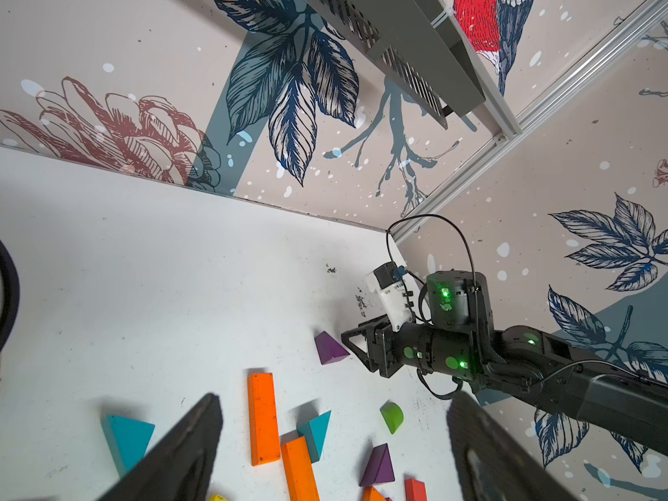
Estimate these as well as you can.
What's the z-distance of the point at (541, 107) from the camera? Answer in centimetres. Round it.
roughly 67 centimetres
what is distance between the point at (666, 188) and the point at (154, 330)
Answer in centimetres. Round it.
roughly 87 centimetres
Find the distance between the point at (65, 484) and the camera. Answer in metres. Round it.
roughly 0.23 metres
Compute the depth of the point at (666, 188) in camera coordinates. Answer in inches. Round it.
roughly 20 inches
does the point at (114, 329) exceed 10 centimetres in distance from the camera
yep
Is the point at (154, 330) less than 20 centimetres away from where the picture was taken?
nope
